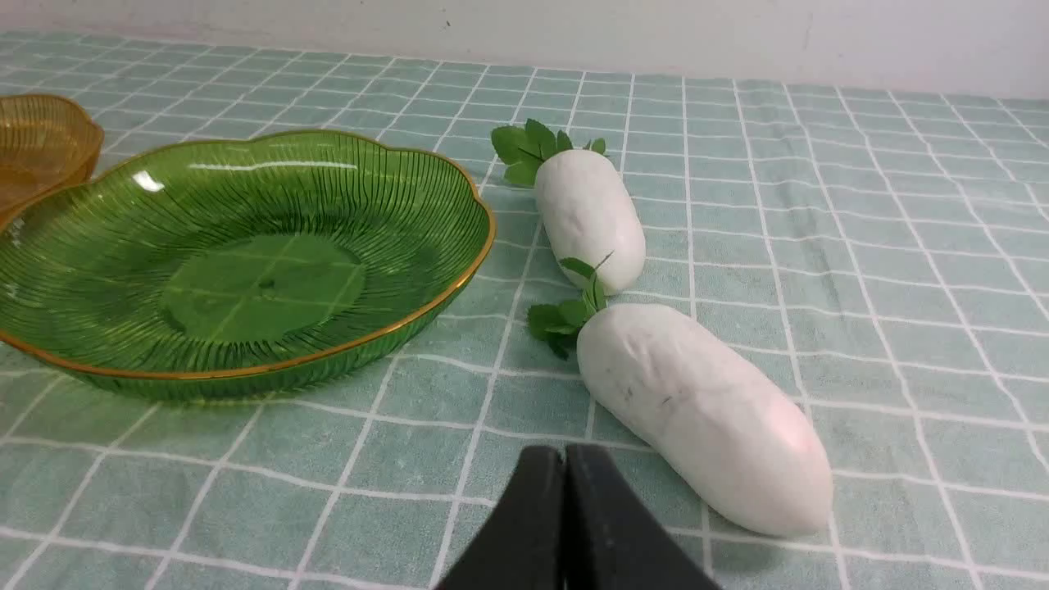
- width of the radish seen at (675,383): 50 millimeters.
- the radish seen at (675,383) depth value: 284 millimeters.
